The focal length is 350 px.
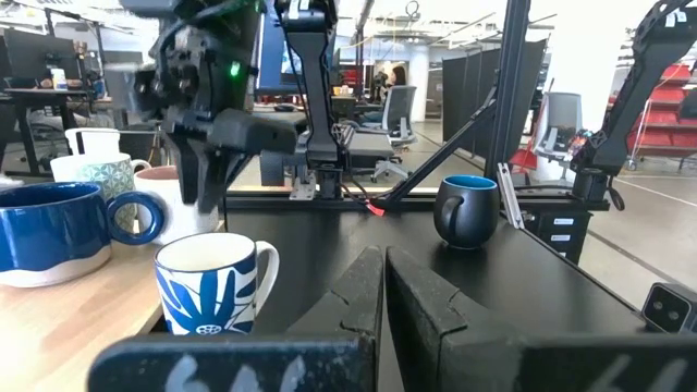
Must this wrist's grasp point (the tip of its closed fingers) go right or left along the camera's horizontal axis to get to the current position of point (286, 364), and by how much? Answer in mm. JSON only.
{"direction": "left", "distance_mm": 17}

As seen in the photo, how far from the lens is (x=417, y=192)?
2.646ft

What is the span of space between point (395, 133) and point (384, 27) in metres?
1.642

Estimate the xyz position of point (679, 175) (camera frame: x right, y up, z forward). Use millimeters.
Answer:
(4232, 304, 4510)

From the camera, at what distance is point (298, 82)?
24.43 inches

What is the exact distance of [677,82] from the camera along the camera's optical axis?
401.2cm

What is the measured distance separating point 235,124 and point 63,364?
0.732ft

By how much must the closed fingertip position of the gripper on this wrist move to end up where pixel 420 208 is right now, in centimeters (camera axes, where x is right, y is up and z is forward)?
(14.1, -0.1, 65.8)

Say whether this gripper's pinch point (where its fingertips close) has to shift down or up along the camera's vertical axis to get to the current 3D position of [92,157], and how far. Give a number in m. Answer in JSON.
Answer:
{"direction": "up", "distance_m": 0.073}

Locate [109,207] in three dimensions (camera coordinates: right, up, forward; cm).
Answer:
(-27.6, -0.9, 39.8)

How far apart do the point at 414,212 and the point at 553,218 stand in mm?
290

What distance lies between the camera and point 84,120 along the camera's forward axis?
375.2cm

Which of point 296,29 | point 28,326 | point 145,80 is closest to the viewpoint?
point 145,80

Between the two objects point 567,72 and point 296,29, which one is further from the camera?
point 567,72

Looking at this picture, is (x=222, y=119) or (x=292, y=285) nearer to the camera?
(x=222, y=119)

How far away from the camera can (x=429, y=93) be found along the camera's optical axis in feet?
15.327

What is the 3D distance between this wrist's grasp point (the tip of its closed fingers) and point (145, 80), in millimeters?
244

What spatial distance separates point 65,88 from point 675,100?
264.61 inches

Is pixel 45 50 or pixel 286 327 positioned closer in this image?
pixel 286 327

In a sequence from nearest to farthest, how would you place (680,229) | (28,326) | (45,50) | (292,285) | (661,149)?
1. (28,326)
2. (292,285)
3. (680,229)
4. (45,50)
5. (661,149)

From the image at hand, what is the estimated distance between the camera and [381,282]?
0.261 feet

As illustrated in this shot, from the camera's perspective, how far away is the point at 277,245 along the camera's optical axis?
0.591 metres

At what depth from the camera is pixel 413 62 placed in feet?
14.882

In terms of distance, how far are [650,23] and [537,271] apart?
460 mm

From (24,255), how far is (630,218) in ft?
13.166

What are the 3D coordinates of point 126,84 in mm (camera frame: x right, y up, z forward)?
(-159, 81, 247)

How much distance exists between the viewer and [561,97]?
372.2 centimetres
